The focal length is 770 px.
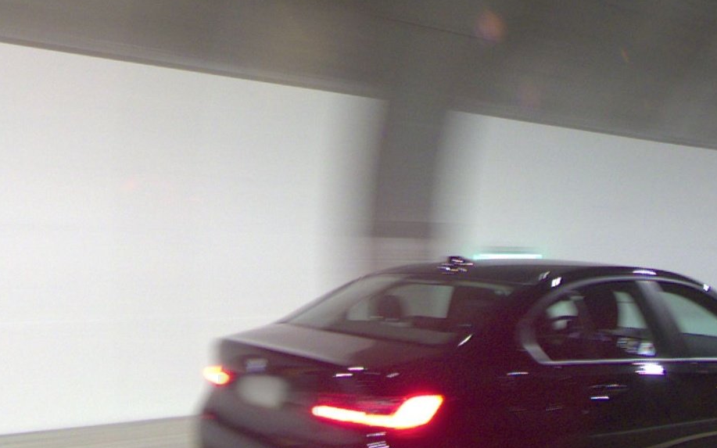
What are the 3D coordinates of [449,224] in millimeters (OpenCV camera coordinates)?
(1021, 10, 9153)

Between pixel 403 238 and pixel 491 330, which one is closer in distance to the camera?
pixel 491 330

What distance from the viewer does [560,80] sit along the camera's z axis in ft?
31.8

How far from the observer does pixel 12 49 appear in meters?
5.79

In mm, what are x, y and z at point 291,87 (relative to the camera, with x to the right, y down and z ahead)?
(-658, -1265, 7482)

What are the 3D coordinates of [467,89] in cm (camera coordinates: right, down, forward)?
(118, -142, 885)

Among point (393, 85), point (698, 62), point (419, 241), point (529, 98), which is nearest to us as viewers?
point (393, 85)

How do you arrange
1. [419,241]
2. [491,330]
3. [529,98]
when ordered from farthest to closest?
[529,98] > [419,241] > [491,330]

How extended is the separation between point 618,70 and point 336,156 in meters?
4.18

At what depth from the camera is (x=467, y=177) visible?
30.3 ft

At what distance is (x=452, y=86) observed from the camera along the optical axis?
28.5 ft

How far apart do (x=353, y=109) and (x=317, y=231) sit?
1.25 metres

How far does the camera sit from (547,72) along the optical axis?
9.50 metres

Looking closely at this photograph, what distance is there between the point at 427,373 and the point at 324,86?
16.3 ft

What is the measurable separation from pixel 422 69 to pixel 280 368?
6083mm

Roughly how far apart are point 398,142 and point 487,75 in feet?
4.42

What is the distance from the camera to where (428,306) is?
11.1 ft

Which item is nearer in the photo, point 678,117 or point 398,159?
point 398,159

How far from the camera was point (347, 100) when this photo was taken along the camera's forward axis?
793cm

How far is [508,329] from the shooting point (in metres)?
3.37

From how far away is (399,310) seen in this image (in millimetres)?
3451

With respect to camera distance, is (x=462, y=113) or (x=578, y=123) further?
(x=578, y=123)

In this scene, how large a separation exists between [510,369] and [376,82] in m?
5.25
